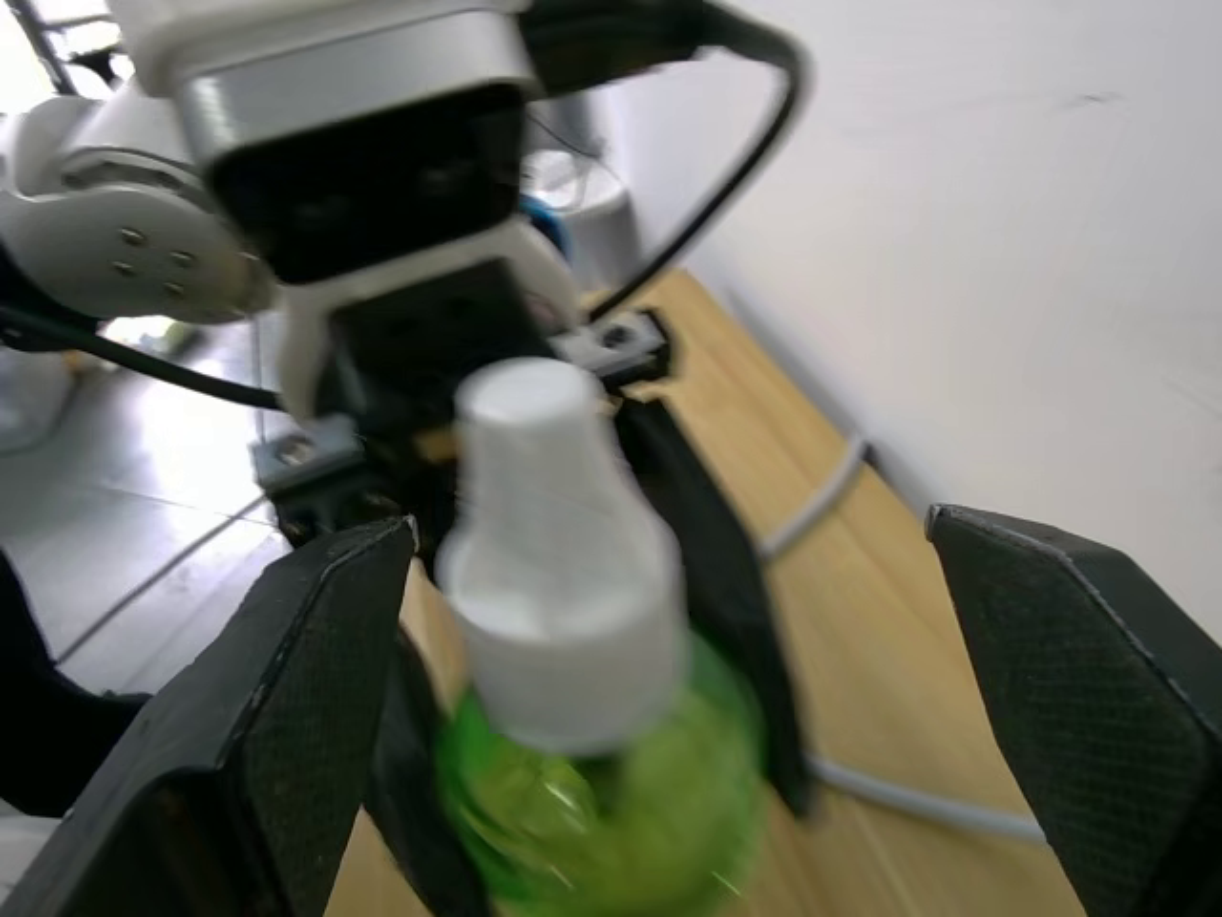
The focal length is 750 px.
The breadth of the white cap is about 27 mm.
